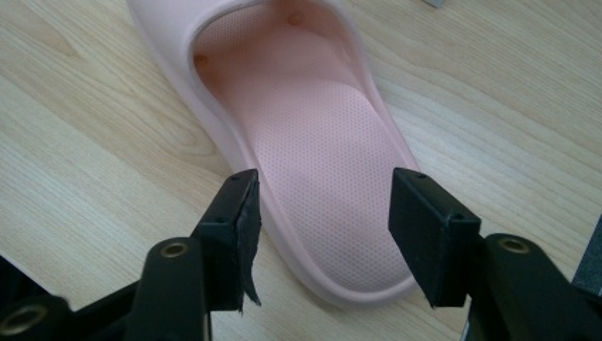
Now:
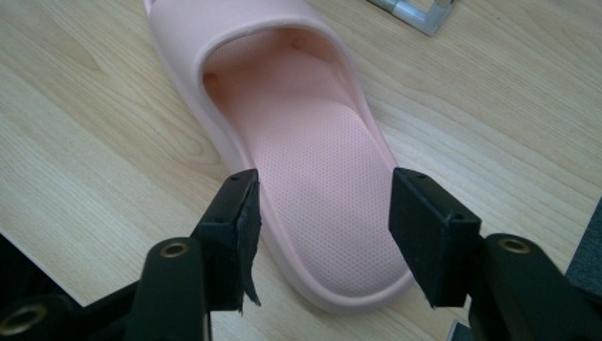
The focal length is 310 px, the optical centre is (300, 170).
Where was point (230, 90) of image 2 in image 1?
[223, 73]
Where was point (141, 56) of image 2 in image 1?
[122, 38]
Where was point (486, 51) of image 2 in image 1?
[496, 22]
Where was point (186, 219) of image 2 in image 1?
[183, 215]
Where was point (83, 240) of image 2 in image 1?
[71, 243]
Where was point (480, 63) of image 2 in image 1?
[490, 35]
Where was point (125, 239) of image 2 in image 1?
[118, 240]
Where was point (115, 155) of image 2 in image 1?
[101, 149]
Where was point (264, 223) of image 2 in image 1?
[267, 220]
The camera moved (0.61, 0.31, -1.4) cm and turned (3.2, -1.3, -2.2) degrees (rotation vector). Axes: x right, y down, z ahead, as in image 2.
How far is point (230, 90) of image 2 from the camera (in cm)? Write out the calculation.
Same point in image 1: (223, 73)
Lens distortion: small
Without the rotation = (223, 73) rotated by (-3.2, 1.3, 2.2) degrees = (235, 89)
Disparity in x = 235 - 230 = 5 px, too small to triangulate
Depth ≈ 20.6 cm
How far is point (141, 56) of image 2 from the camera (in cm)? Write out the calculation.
Same point in image 1: (122, 38)
Lens distortion: small
Without the rotation = (122, 38) rotated by (-3.2, 1.3, 2.2) degrees = (140, 53)
Disparity in y = 53 - 56 = -3 px, too small to triangulate
Depth ≈ 23.1 cm
